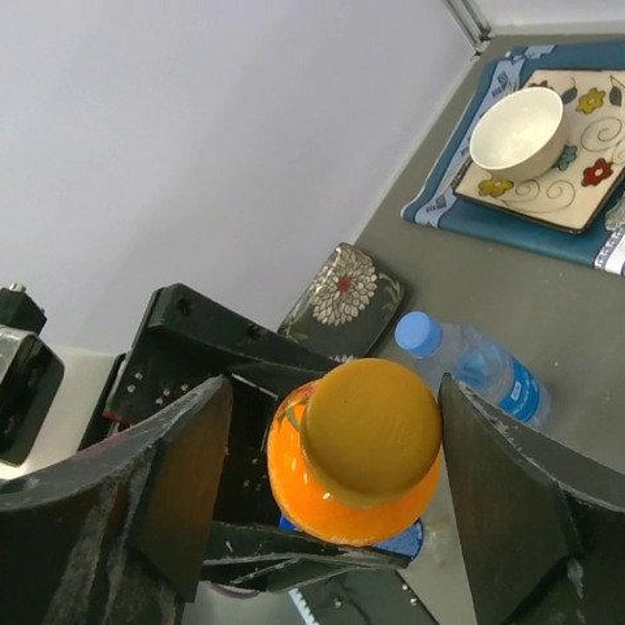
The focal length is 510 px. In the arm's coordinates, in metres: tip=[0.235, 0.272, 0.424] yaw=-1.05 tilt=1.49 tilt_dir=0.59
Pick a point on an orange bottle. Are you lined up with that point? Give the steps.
Orange bottle: at (354, 435)
Where the gripper would land if it went straight down: (334, 386)
Offset right in the picture ≈ 0.004 m
Offset up in the picture ≈ -0.015 m
Picture right, in the arm's axes = (cos(yaw), sin(yaw)) = (cos(-1.05), sin(-1.05)) = (0.498, -0.867)
Picture up, in the arm's axes = (-sin(yaw), cos(yaw)) = (0.867, 0.498)
Move = offset right * picture right + offset up * picture up = 0.004 * (0.498, -0.867) + (-0.015) * (0.867, 0.498) = (-0.011, -0.011) m
New position = tip + move = (0.235, 0.272) + (-0.011, -0.011) = (0.224, 0.261) m
Distance to move = sqrt((-0.011)^2 + (-0.011)^2) = 0.016 m
Lined up (within 0.02 m)? 0.016 < 0.02, so yes
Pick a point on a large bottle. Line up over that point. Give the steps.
Large bottle: at (458, 350)
Where the gripper would land if it went straight down: (334, 386)
Offset right in the picture ≈ -0.064 m, after correcting for the viewing angle (in raw pixels, the point is right of the landing spot)
Offset up in the picture ≈ 0.139 m
Picture right, in the arm's axes = (cos(yaw), sin(yaw)) = (cos(-1.05), sin(-1.05)) = (0.498, -0.867)
Picture up, in the arm's axes = (-sin(yaw), cos(yaw)) = (0.867, 0.498)
Move = offset right * picture right + offset up * picture up = -0.064 * (0.498, -0.867) + 0.139 * (0.867, 0.498) = (0.089, 0.125) m
New position = tip + move = (0.235, 0.272) + (0.089, 0.125) = (0.324, 0.397) m
Distance to move = sqrt(0.089^2 + 0.125^2) = 0.153 m
Lined up before the move (within 0.02 m)? 0.153 >= 0.02, so no
